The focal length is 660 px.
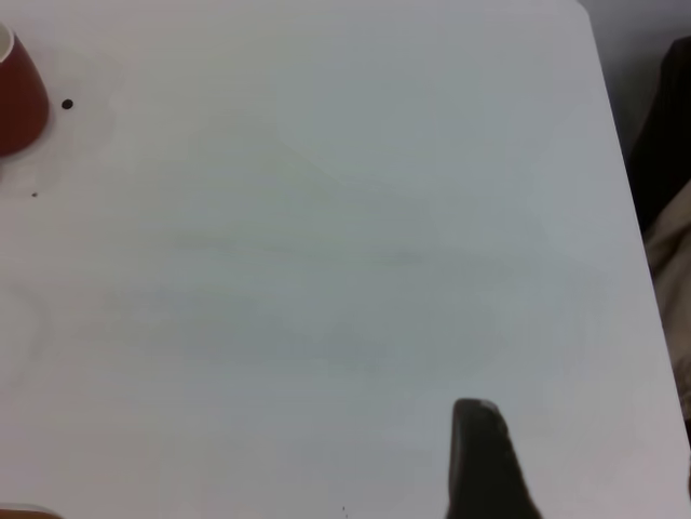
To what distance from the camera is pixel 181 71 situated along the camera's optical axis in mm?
617

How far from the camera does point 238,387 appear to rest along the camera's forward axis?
1.559 ft

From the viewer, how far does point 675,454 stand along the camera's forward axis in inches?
18.73

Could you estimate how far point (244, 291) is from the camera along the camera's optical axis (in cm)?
51.2

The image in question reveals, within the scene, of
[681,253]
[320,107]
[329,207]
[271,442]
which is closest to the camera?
[271,442]

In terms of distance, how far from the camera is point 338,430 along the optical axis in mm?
465

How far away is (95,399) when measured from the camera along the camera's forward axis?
46.4 cm

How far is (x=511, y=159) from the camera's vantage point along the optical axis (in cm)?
59.6

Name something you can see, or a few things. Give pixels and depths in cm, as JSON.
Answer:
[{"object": "red cup", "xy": [16, 103], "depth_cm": 52.2}]

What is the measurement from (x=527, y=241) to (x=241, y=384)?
0.264 meters

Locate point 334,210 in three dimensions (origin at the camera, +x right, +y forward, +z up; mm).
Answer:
(-5, 556, 46)

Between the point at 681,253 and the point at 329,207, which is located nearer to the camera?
the point at 329,207

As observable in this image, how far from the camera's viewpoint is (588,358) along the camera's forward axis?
19.97 inches

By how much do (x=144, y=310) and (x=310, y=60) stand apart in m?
0.296

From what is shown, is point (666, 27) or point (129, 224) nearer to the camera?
point (129, 224)

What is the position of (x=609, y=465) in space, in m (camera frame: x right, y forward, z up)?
(0.190, 0.468, -0.142)

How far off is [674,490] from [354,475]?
224mm

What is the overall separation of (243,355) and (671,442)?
31.7 centimetres
